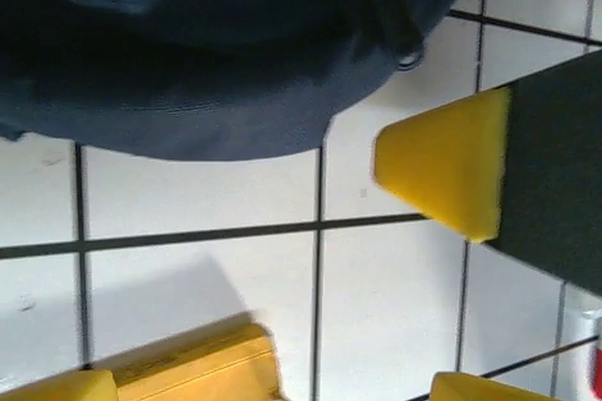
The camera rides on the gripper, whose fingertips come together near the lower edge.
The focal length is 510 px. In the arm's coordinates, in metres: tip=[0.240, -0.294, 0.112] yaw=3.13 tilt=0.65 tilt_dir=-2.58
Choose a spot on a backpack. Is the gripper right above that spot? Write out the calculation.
Backpack: pixel (177, 31)
Where the gripper would land: (115, 277)
Gap right in the picture ~ 0.018 m
Gap up in the picture ~ 0.083 m
Picture right, in the arm's axes = (cos(yaw), sin(yaw)) = (cos(3.13), sin(3.13)) = (-1.000, 0.012)
Picture up, in the arm's axes = (-sin(yaw), cos(yaw)) = (-0.012, -1.000)
Move = gap right * picture right + gap up * picture up = 0.018 * (-1.000, 0.012) + 0.083 * (-0.012, -1.000) = (-0.019, -0.083) m
New position = tip + move = (0.240, -0.294) + (-0.019, -0.083) = (0.221, -0.377) m
Distance to move = sqrt((-0.019)**2 + (-0.083)**2) = 0.085 m
Lined up (within 0.02 m)? 0.085 >= 0.02, so no
